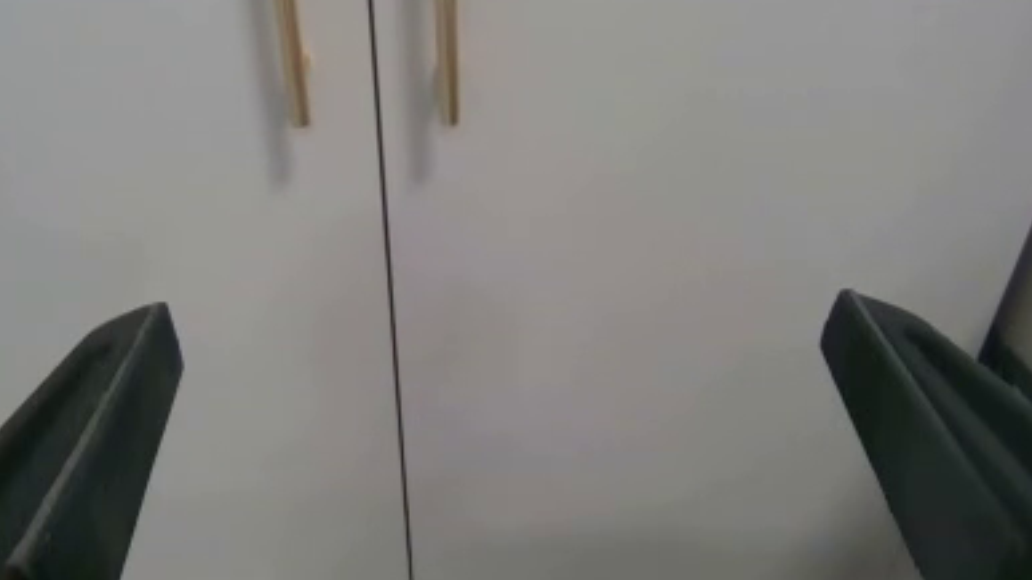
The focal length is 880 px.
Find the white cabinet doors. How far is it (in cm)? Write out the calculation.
Location: (661, 223)
Endpoints: (391, 241), (1022, 241)
Apparent size = 1022 - 391 = 631 px
Actual size ≈ 40.5 cm
Distance from the camera = focal length × actual size / apparent size = 880 × 40.5 / 631 = 56.5 cm
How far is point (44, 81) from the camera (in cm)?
48.1
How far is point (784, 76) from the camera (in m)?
0.489
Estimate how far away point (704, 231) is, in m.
0.549
